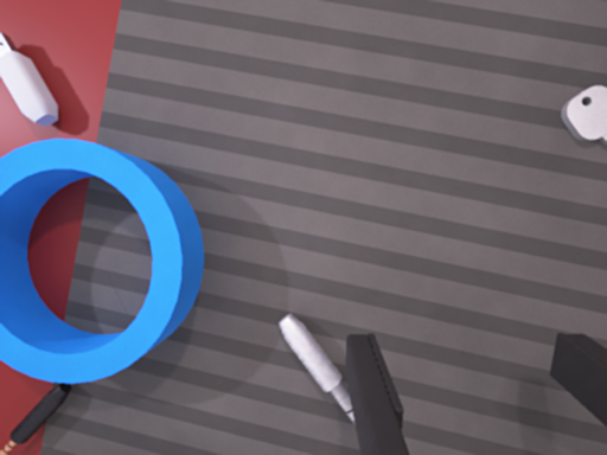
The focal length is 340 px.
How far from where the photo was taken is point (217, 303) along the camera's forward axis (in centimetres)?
16.1

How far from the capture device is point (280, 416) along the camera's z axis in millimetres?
160

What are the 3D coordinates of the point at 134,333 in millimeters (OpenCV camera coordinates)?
(-68, 43, 139)

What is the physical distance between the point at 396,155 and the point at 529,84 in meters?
0.06

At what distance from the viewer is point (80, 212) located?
0.543 ft

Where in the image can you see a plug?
(315,361)

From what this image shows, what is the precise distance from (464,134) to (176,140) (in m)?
0.13

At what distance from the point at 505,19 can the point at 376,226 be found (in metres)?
0.10

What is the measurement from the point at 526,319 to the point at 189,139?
0.17m

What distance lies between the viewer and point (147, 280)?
163mm

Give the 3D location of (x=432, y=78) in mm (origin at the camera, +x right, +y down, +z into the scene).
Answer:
(56, -65, 151)

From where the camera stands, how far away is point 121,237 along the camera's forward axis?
163 mm

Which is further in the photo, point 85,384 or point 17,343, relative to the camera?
point 85,384

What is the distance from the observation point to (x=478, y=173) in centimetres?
15.0

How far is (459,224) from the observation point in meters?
0.15

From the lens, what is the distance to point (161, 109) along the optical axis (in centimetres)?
16.0
